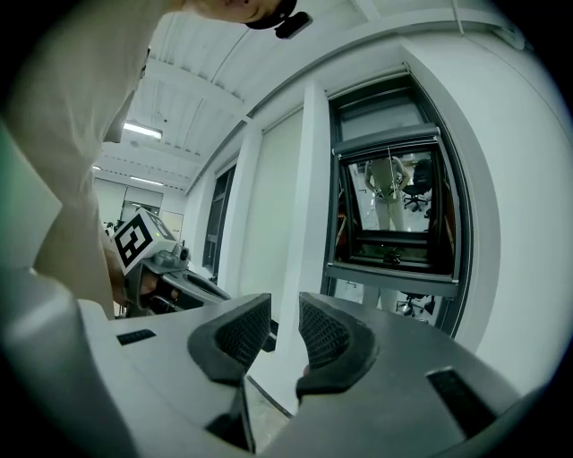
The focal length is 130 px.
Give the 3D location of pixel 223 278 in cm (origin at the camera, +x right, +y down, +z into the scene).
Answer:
(-62.3, 54.2, 127.5)

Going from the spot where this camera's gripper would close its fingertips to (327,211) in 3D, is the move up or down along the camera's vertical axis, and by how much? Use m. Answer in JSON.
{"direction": "up", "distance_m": 0.145}

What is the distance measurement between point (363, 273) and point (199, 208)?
299.1 cm

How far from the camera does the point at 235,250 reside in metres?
1.336

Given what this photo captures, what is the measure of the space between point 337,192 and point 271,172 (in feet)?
2.299

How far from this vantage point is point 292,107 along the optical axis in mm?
1202

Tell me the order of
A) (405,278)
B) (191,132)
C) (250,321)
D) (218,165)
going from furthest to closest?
(218,165) → (191,132) → (405,278) → (250,321)

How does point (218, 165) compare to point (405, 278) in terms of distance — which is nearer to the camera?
point (405, 278)

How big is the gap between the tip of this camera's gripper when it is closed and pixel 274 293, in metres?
1.001

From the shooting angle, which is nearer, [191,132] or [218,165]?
[191,132]

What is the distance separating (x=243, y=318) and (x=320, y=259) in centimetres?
75.4

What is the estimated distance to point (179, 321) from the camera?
51 mm

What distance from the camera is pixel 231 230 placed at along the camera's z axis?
1.320 metres

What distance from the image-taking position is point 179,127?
1.711 meters

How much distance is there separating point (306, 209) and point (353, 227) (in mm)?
613

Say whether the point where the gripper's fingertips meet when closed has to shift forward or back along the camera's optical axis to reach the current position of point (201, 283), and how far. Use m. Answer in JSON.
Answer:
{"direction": "forward", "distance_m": 0.071}

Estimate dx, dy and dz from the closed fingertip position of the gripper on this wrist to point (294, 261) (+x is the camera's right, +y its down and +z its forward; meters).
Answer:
(0.058, 0.125, 0.555)

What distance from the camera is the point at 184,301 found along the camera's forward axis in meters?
0.130

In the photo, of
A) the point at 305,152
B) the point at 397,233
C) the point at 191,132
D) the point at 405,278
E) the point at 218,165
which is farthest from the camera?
the point at 218,165

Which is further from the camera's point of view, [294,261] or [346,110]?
[346,110]

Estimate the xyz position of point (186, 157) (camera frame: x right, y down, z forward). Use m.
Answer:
(-2.206, -1.552, 2.488)

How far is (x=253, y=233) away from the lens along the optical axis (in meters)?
1.294

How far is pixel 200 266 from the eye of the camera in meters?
2.496

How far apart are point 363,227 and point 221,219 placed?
2047 millimetres

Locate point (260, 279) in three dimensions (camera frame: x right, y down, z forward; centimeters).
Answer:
(-19.8, 46.2, 111.5)

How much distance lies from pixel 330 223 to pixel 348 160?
0.491 metres

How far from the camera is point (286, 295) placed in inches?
25.87
